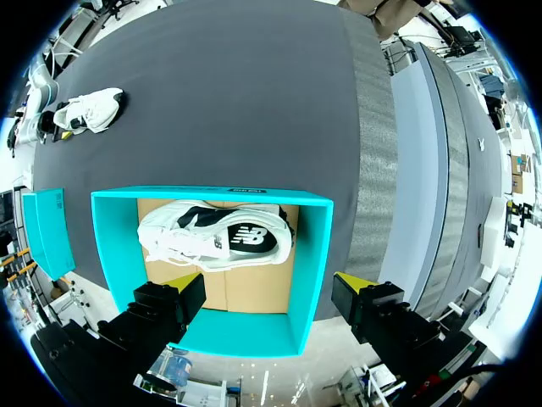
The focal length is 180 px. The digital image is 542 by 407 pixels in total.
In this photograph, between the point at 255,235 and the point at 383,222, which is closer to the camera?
the point at 255,235

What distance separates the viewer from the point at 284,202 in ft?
0.666

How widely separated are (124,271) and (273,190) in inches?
13.71

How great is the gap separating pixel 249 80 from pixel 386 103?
339mm

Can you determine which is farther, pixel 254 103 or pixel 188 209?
pixel 254 103

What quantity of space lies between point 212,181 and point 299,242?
0.203 m

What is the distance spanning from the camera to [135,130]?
296mm

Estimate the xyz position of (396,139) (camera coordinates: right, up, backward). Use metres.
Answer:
(0.320, 0.172, -0.343)

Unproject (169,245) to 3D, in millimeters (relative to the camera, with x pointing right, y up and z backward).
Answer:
(-162, -61, -254)

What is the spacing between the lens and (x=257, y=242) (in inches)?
11.48

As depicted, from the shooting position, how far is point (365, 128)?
332 mm

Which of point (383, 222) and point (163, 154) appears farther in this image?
point (383, 222)

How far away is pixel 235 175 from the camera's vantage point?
331 mm

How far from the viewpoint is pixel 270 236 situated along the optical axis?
296mm

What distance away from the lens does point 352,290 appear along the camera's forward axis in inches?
3.18

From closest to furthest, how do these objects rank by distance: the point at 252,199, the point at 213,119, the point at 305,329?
1. the point at 252,199
2. the point at 305,329
3. the point at 213,119

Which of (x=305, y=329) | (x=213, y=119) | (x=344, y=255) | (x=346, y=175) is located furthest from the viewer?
(x=344, y=255)

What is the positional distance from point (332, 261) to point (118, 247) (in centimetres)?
45.5

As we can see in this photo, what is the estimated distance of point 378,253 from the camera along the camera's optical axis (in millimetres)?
386

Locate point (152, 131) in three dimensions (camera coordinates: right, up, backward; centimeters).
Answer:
(-25.5, 16.6, -30.1)

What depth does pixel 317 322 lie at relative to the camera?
0.404 meters

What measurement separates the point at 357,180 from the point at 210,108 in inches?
13.40

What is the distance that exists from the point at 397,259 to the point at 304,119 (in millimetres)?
674
